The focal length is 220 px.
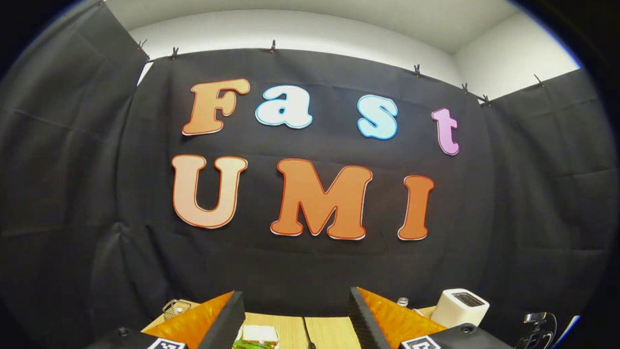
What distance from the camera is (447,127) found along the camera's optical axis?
37.34 inches

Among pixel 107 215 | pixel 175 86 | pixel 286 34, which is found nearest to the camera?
pixel 107 215

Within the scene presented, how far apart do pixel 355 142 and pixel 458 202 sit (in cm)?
59.1

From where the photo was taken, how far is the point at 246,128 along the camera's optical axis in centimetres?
80.2

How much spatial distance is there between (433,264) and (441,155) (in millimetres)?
562

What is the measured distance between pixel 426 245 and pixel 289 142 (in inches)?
29.26

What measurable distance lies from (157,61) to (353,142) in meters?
1.138

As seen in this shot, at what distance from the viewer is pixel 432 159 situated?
34.27 inches

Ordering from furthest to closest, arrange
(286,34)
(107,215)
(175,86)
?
(286,34) → (175,86) → (107,215)

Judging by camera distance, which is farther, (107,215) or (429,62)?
(429,62)

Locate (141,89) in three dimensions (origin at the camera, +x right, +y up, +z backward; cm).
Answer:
(-80.6, 51.0, -76.0)

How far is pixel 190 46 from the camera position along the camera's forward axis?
115.3 centimetres

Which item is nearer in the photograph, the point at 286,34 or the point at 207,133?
the point at 207,133

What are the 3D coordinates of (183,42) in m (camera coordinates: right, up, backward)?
(-0.898, 1.175, -1.150)

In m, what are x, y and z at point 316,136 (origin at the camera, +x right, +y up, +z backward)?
(0.026, 0.165, -0.827)

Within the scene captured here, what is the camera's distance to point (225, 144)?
78.3 cm

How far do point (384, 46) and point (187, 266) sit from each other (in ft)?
6.518

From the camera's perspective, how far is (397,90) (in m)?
0.949

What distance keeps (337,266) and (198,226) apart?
22.04 inches

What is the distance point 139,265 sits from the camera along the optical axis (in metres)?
0.611

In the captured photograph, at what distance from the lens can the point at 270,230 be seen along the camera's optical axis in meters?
0.748

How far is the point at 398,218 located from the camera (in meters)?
0.790

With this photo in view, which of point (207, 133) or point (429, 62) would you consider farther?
point (429, 62)
